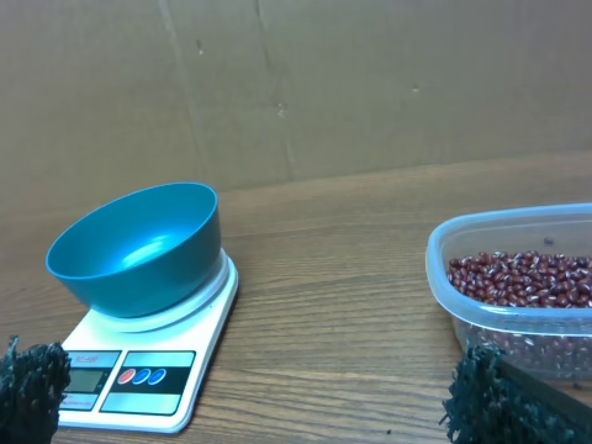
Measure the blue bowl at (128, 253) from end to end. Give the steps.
Physical size ~ 14.1 cm
Opposite edges: (69, 289), (218, 215)
Apparent size = sqrt((218 - 69)**2 + (289 - 215)**2) = 166 px
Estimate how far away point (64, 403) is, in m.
0.32
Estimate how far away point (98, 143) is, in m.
0.69
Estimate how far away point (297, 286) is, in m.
0.41
